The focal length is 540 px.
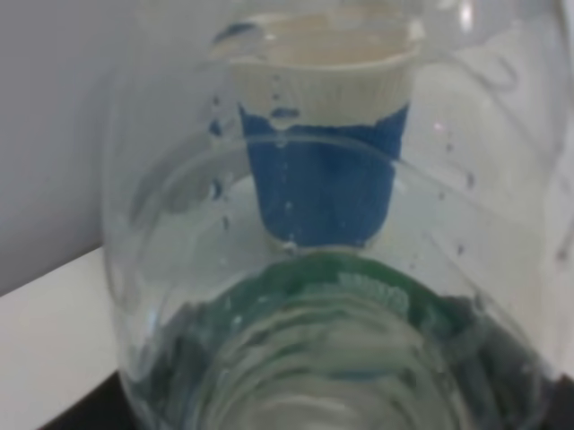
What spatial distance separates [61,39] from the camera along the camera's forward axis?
0.887 feet

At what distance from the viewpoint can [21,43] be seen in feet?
0.84

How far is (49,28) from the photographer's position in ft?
0.86

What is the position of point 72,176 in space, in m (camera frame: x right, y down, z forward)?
(-0.119, -0.019, 0.306)

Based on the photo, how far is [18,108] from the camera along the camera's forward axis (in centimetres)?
26.9

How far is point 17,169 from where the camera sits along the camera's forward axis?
0.28m

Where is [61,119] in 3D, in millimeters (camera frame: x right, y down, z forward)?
(-118, -48, 288)

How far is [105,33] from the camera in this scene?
28.7 centimetres

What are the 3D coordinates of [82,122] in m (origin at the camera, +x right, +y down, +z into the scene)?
(-0.110, -0.049, 0.298)

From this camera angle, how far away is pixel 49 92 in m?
0.28

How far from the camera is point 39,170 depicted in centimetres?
28.8

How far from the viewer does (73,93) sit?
288mm
